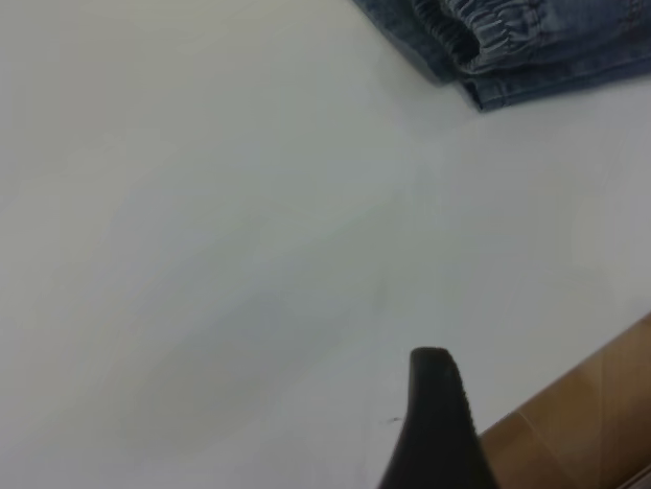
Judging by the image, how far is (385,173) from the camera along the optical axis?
44.8cm

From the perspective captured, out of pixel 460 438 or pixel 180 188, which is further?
pixel 180 188

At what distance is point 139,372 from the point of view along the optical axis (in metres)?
0.42

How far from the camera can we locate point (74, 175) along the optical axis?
481mm

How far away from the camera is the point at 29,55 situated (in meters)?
0.52

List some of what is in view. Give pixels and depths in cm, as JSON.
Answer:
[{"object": "white counter", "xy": [224, 257], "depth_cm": 44.8}, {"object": "folded pants", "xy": [536, 42], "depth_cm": 42.1}]

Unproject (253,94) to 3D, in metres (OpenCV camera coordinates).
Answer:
(-0.054, -0.113, 0.487)

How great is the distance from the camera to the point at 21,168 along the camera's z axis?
48.6cm

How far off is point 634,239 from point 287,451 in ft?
0.85

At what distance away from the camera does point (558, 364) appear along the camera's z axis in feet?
1.28

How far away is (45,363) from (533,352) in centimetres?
31.4

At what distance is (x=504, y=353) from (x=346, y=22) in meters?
0.28

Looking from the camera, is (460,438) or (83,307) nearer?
(460,438)

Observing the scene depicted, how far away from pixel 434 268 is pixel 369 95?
0.475 ft

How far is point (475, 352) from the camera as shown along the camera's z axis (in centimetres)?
39.6

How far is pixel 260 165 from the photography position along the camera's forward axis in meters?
0.47

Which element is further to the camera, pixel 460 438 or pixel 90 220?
pixel 90 220

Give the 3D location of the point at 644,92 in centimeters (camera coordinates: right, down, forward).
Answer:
(22.7, -10.9, 46.0)
